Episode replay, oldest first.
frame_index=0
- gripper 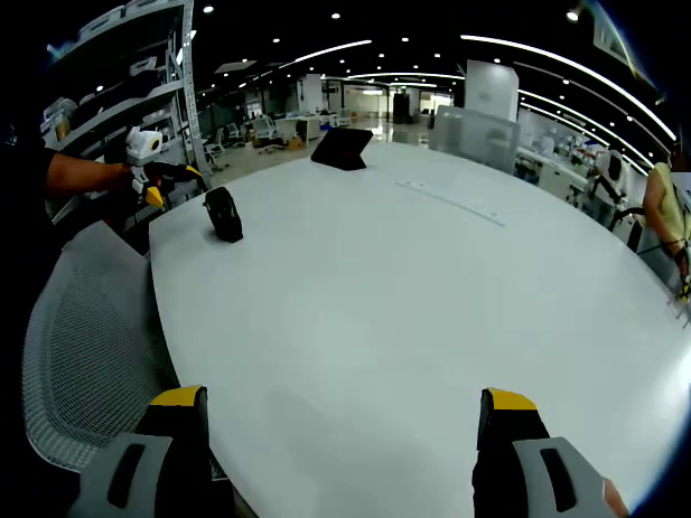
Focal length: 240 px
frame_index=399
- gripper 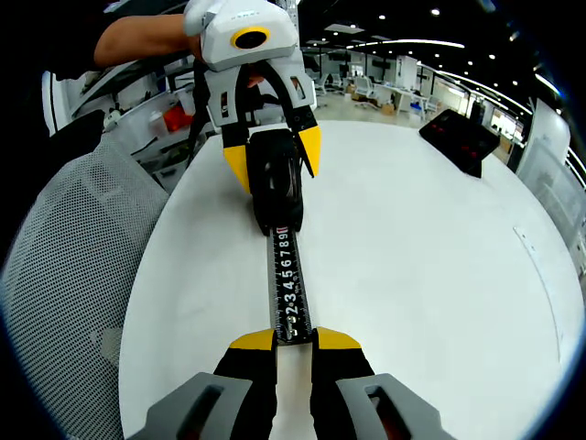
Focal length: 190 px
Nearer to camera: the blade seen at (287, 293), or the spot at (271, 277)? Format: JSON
{"estimate": "blade seen at (287, 293)"}

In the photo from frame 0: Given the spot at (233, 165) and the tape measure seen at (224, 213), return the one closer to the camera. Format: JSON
{"estimate": "tape measure seen at (224, 213)"}

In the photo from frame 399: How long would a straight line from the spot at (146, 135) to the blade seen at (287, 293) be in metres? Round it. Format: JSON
{"estimate_m": 1.20}

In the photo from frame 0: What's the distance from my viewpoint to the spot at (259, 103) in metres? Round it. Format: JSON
{"estimate_m": 4.71}

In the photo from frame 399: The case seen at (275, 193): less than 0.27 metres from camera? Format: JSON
{"estimate": true}

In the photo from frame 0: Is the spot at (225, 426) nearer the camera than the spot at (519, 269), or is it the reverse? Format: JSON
{"estimate": "spot at (225, 426)"}

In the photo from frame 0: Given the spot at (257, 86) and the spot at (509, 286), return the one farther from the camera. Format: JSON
{"estimate": "spot at (257, 86)"}

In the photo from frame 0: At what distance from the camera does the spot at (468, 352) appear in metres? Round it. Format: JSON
{"estimate_m": 0.20}

